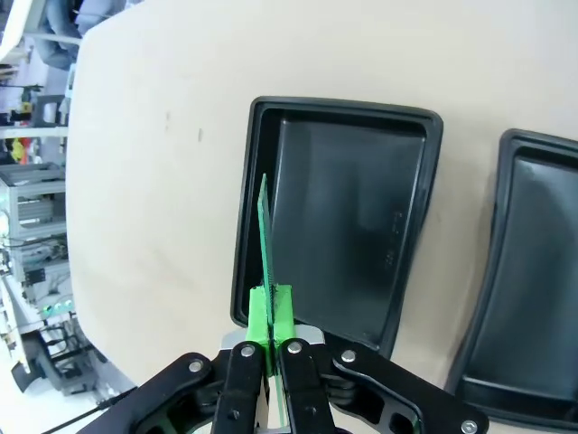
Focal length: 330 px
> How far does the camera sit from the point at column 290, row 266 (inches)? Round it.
About 11 in from the camera.
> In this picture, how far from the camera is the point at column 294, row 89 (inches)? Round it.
Roughly 10 in from the viewpoint.
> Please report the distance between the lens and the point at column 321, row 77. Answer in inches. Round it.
It's roughly 9 in from the lens.
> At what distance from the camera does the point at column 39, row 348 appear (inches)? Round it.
It's about 81 in away.
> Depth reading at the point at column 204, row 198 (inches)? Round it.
I'd estimate 12 in.
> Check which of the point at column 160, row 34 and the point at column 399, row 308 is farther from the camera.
That would be the point at column 160, row 34.
